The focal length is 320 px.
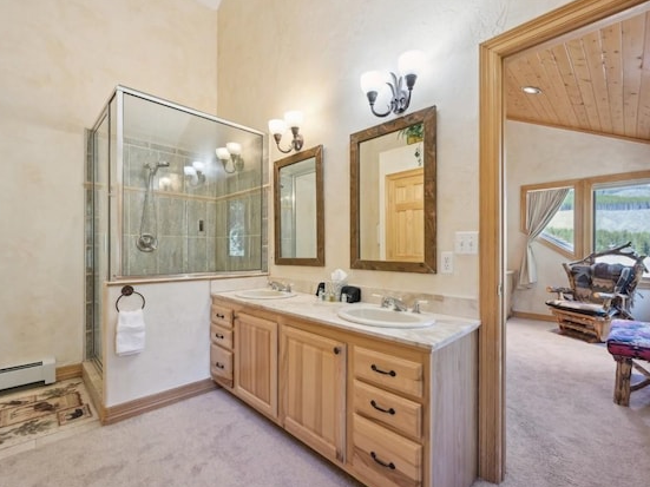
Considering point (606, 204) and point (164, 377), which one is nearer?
point (164, 377)

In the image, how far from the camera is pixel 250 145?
324cm

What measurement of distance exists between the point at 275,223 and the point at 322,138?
90 cm

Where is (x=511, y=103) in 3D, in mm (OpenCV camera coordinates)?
(2416, -1817, 4154)

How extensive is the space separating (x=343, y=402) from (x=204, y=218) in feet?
8.24

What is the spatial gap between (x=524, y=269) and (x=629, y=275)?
1.37m

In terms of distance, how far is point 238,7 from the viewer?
362 cm

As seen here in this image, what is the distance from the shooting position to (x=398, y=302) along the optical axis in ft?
6.21

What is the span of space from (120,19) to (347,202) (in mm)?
3176

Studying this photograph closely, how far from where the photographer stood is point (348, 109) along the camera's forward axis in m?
2.36

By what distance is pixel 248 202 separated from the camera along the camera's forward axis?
3321 millimetres

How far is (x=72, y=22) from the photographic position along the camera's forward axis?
122 inches

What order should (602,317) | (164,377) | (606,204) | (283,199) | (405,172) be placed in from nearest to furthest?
(405,172) < (164,377) < (283,199) < (602,317) < (606,204)

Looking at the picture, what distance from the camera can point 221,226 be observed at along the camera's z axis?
3.45m

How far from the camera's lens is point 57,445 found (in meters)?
1.98

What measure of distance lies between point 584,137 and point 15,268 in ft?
23.1

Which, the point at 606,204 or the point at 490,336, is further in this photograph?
the point at 606,204

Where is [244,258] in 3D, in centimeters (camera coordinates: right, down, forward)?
(-80, 15, 324)

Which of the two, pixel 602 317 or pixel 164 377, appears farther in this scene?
pixel 602 317

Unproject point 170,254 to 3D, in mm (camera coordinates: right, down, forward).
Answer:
(-1442, 100, 3035)

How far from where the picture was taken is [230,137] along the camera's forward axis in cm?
323

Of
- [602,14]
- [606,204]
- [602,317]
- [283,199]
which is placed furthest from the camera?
[606,204]

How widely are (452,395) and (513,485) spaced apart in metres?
0.67
